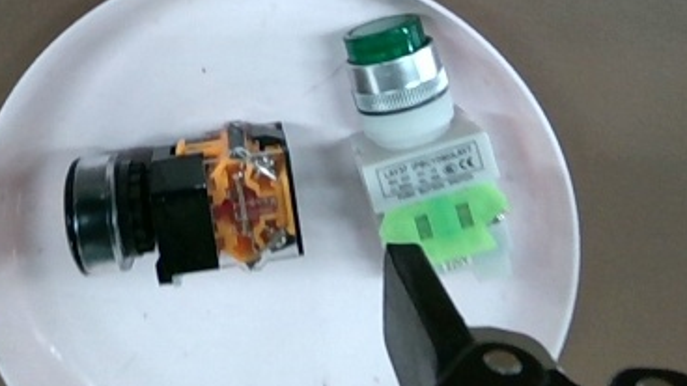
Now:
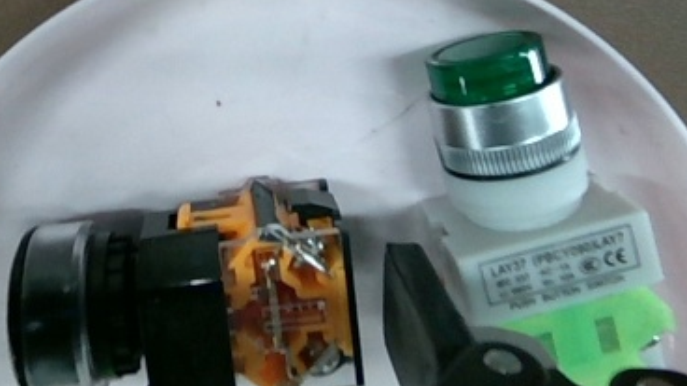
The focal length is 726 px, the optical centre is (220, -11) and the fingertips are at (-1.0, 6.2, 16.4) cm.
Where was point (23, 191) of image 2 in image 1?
[69, 136]
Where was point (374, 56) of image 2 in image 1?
[312, 35]
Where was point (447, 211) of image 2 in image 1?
[362, 140]
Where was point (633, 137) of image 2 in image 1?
[493, 86]
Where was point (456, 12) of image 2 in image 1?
[367, 1]
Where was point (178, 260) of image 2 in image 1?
[177, 175]
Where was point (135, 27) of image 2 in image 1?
[143, 19]
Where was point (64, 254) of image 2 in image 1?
[100, 175]
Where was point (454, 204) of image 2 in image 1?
[366, 134]
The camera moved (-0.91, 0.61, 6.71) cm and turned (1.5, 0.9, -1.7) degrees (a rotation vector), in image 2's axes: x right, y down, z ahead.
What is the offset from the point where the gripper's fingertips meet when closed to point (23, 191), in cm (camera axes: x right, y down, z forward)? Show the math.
Same point in image 1: (69, 136)
Lens distortion: small
Corrected for the turn = (69, 136) rotated by (-1.5, -0.9, 1.7) degrees = (52, 152)
Disparity in y = 152 - 191 = -39 px
Pixels from centre = 152 - (-11) = 163 px
Depth = (focal length × move down - pixels from centre × move ahead) / disparity = (726 × 0.61 - 163 × 6.71) / (-39) = (442.86 - 1093.73) / (-39) = -650.87 / (-39) = 16.7 cm
Right of the camera = (x - centre x) × depth / focal length = (23 - 220) × 16.7 / 726 = -4.5 cm
Down from the camera = (y - centre y) × depth / focal length = (191 - (-11)) × 16.7 / 726 = 4.6 cm
From the fingertips = (right, down, depth) - fingertips = (-4.5, 4.6, 16.7) - (-1.0, 6.2, 16.4) = (-3.5, -1.6, 0.3) cm
Between the fingers? maybe
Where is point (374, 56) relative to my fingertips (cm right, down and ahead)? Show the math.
Same point in image 1: (312, 35)
Lens distortion: small
Corrected for the turn = (312, 35) rotated by (-1.5, -0.9, 1.7) degrees = (299, 57)
Disparity in x = 299 - 374 = -75 px
Pixels from centre = 299 - 220 = 79 px
Depth = (focal length × move right - pixels from centre × move ahead) / disparity = (726 × (-0.91) - 79 × 6.71) / (-75) = (-660.66 - 530.09) / (-75) = -1190.75 / (-75) = 15.9 cm
Right of the camera = (x - centre x) × depth / focal length = (374 - 220) × 15.9 / 726 = 3.4 cm
Down from the camera = (y - centre y) × depth / focal length = (56 - (-11)) × 15.9 / 726 = 1.5 cm
From the fingertips = (right, down, depth) - fingertips = (3.4, 1.5, 15.9) - (-1.0, 6.2, 16.4) = (4.4, -4.7, -0.5) cm
Between the fingers? no
